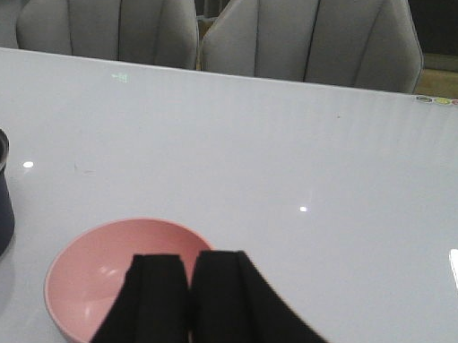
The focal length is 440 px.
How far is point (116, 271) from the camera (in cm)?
38.7
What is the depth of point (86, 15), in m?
1.123
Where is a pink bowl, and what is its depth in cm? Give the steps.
Location: (85, 277)
Edge pixels: (48, 310), (184, 226)
Apparent span = √((184 - 48)² + (310 - 226)²) = 160 px
Physical span ≈ 13.0 cm
Depth = focal length × physical span / apparent span = 440 × 13.0 / 160 = 35.8 cm
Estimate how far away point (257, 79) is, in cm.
82.6
